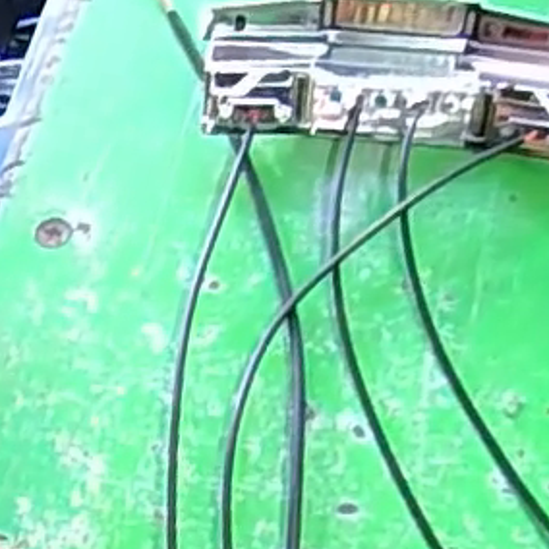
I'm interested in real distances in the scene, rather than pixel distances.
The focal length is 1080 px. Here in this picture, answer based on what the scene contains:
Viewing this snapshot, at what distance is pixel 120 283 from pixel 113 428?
3.9cm

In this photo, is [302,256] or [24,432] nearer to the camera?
[24,432]

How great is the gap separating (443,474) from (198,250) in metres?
0.079

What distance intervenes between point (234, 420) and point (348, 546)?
3.6 cm

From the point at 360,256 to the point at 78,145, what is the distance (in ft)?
0.266

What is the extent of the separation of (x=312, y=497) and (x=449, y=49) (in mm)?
127

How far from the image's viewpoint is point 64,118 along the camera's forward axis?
0.953 feet

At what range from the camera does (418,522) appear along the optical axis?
0.769 ft

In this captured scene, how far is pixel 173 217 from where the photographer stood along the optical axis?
27.3 centimetres

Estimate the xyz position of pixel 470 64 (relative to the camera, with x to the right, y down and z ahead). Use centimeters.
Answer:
(5.1, -5.5, 28.8)

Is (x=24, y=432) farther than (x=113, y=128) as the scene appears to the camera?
No

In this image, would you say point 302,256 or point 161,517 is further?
point 302,256

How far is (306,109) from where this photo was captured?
0.286 m

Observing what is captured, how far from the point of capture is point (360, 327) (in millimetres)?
259

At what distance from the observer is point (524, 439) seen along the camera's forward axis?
0.807 feet

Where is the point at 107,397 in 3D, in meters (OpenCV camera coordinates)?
(-0.038, 0.028, 0.247)

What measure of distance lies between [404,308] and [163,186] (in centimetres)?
6.8

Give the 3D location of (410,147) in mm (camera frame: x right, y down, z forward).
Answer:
(35, -33, 285)

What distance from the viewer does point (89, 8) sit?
1.029 feet

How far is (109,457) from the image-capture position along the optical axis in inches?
9.42

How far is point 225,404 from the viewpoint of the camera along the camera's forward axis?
0.808ft
